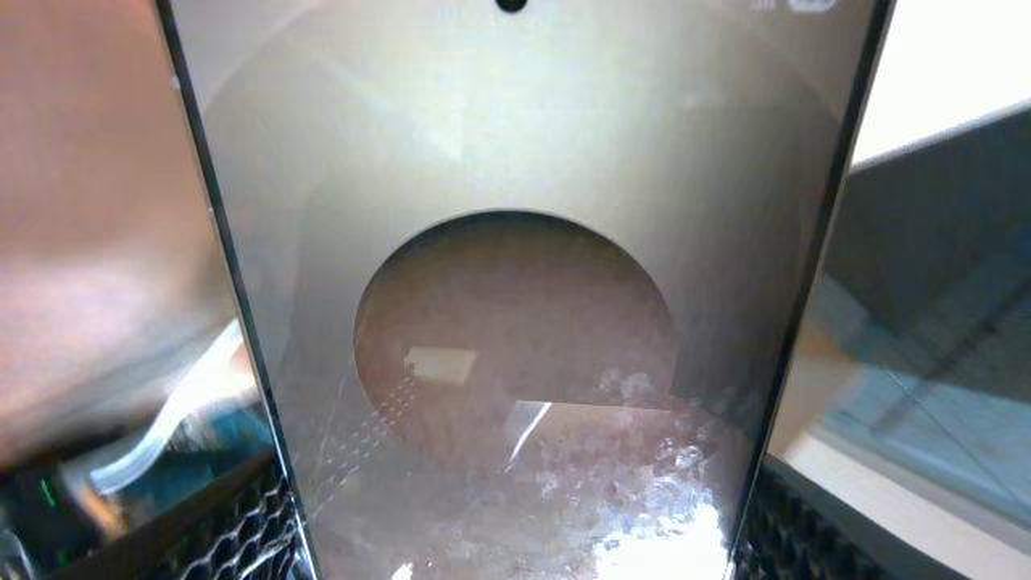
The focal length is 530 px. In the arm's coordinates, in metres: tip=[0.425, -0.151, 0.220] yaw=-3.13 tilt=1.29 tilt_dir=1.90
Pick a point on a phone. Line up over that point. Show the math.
Phone: at (524, 179)
Going straight down, the gripper lands: above the image
Gap right in the image ~ 0.038 m
Gap up in the image ~ 0.023 m (as if seen from straight overhead; perspective puts the point's pixel below the landing spot)
Image right, in the arm's axes = (cos(yaw), sin(yaw)) = (cos(-3.13), sin(-3.13)) = (-1.000, -0.012)
Image up, in the arm's axes = (-sin(yaw), cos(yaw)) = (0.012, -1.000)
Move = gap right * image right + gap up * image up = 0.038 * (-1.000, -0.012) + 0.023 * (0.012, -1.000) = (-0.038, -0.023) m
Target = tip + move = (0.425, -0.151) + (-0.038, -0.023) = (0.387, -0.174) m
Distance to move = sqrt((-0.038)**2 + (-0.023)**2) = 0.044 m
Lined up to begin with (within 0.02 m)? 0.044 >= 0.02, so no
